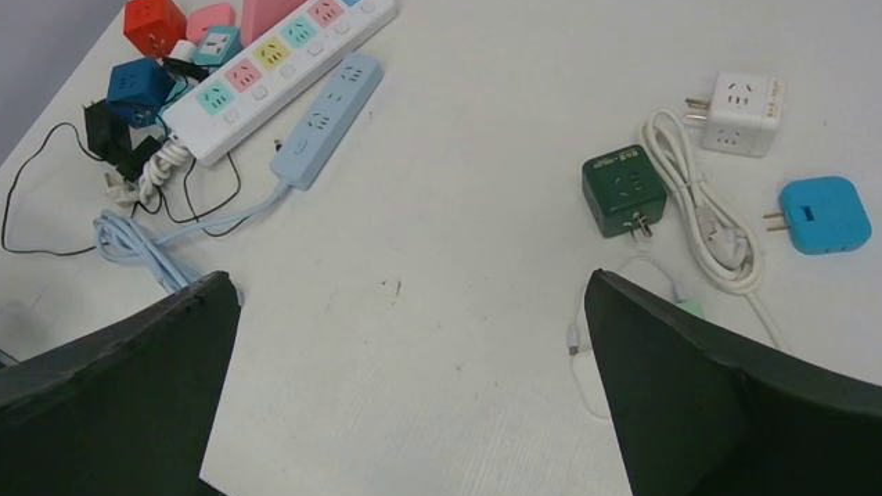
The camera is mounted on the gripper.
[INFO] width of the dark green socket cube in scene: 2.5 in
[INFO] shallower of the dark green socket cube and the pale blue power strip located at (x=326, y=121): the dark green socket cube
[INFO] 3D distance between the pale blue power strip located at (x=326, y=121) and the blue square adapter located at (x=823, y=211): 18.8 in
